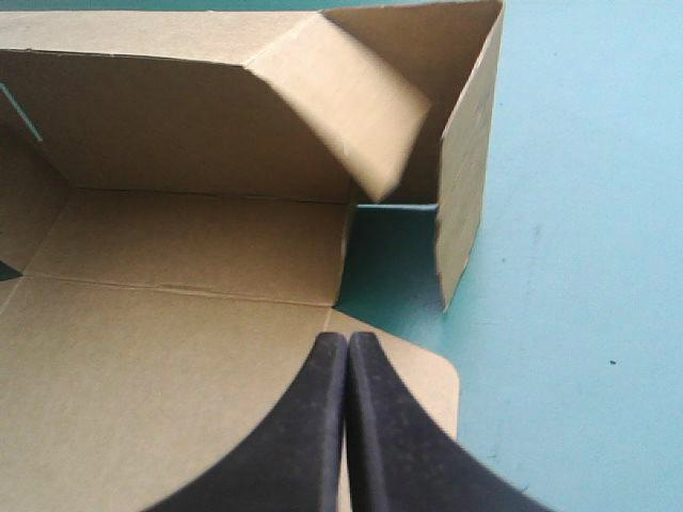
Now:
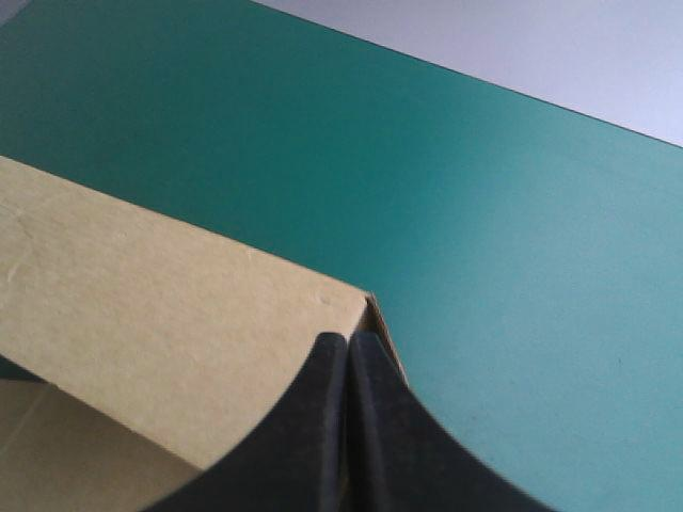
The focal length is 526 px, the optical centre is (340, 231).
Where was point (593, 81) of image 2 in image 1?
out of view
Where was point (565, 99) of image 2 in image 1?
out of view
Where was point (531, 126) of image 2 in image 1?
out of view
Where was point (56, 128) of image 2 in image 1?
out of view
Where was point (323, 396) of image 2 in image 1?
on the gripper
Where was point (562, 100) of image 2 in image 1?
out of view
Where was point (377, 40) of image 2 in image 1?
out of view
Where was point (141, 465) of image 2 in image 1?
[138, 309]
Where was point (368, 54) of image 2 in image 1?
out of view
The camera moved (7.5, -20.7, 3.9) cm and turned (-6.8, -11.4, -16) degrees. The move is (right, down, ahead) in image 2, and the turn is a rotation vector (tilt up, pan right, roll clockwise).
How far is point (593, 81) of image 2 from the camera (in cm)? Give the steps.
Match in image 1: out of view, so can't triangulate
Depth by eye ≈ 54.9 cm
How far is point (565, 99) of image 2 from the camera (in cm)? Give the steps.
Match in image 1: out of view, so can't triangulate
Depth by eye ≈ 54.3 cm
